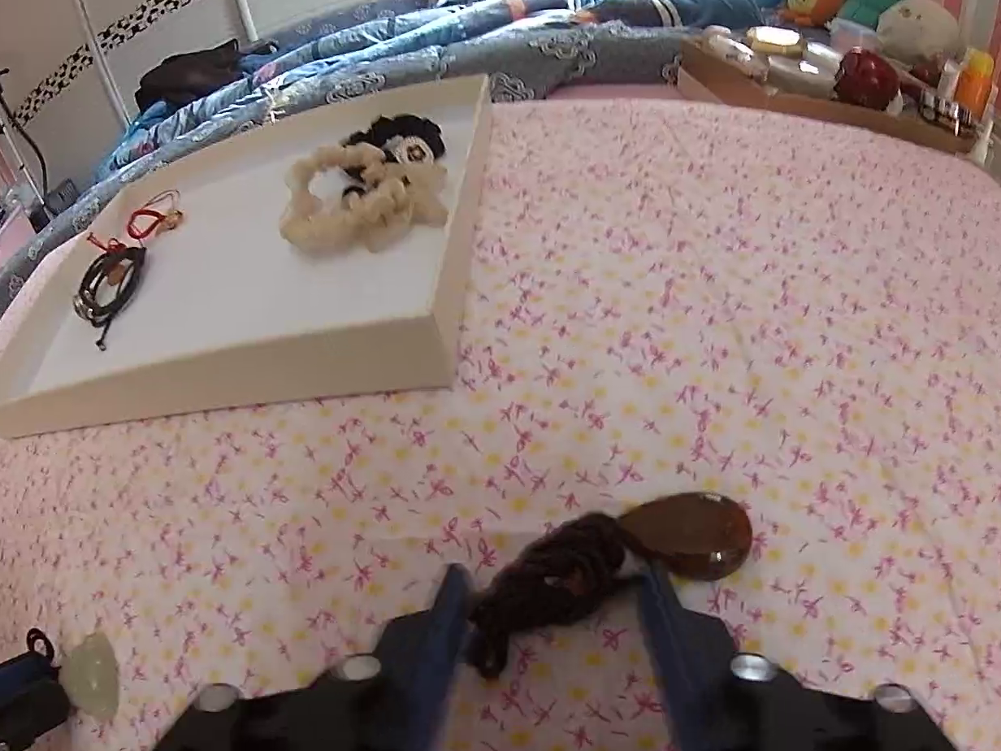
the brown oval pendant at (694, 534) width estimate	2 cm
deeper object, the brown oval pendant at (694, 534) vs the blue quilt at (421, 40)	the blue quilt
distance from the brown oval pendant at (694, 534) to the blue quilt at (421, 40)	128 cm
